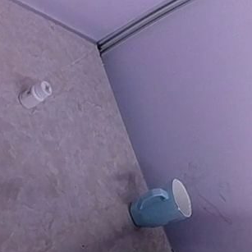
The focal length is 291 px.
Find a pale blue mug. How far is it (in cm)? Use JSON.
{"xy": [161, 207], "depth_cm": 55.7}
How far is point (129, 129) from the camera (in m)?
0.839
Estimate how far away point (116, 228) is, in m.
0.538
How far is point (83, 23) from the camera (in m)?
0.722
